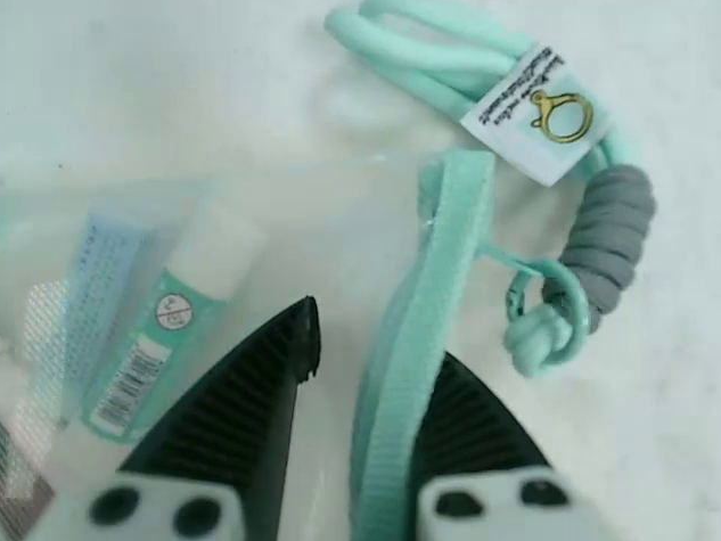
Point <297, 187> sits 6 inches from the camera.
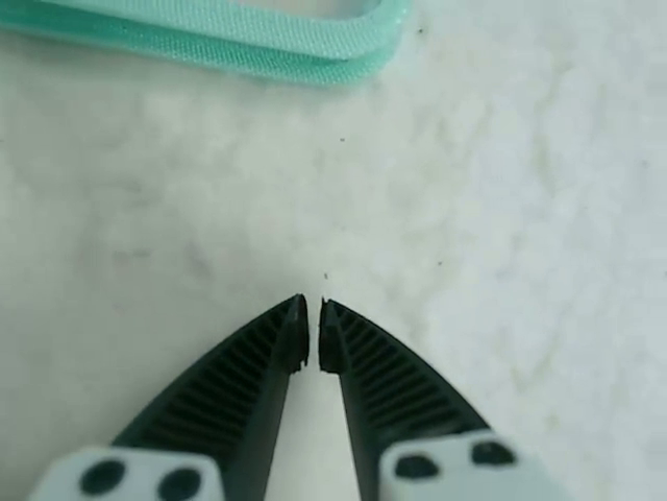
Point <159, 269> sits 6 inches from the camera.
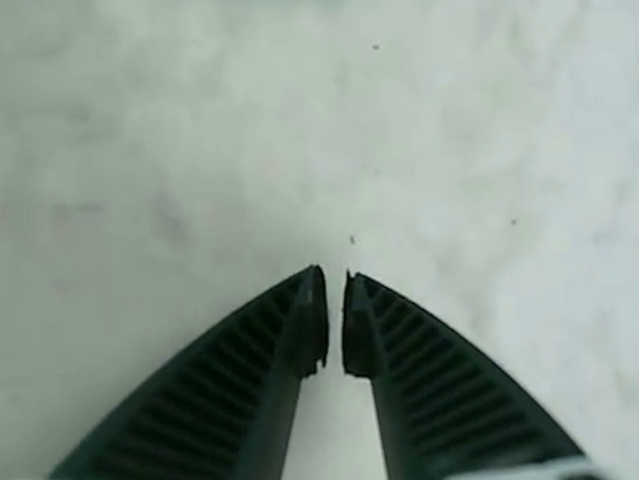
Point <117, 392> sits 6 inches from the camera.
